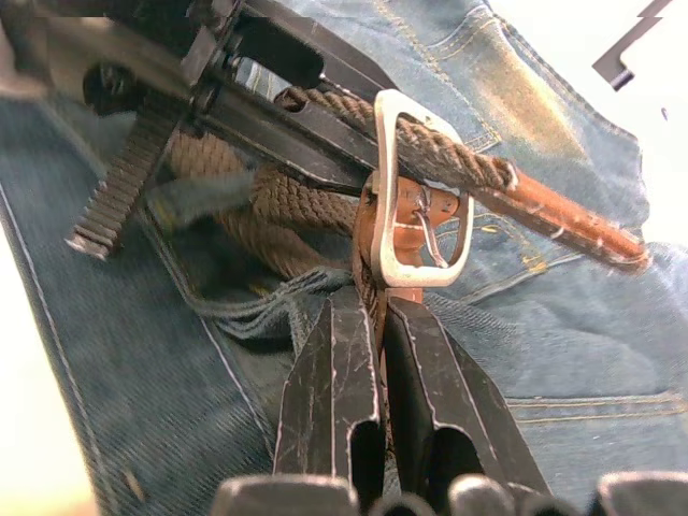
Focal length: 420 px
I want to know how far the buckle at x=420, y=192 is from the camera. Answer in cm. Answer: The buckle at x=420, y=192 sits about 10.0 cm away.
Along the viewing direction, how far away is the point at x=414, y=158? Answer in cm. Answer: I'd estimate 9.4 cm.
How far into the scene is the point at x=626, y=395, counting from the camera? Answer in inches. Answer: The depth is 7.9 in.
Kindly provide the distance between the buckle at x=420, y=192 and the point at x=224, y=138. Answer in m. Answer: Estimated: 0.049 m.
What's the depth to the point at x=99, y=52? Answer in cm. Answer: 8.5 cm from the camera.
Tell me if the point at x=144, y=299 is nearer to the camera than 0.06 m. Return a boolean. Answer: false
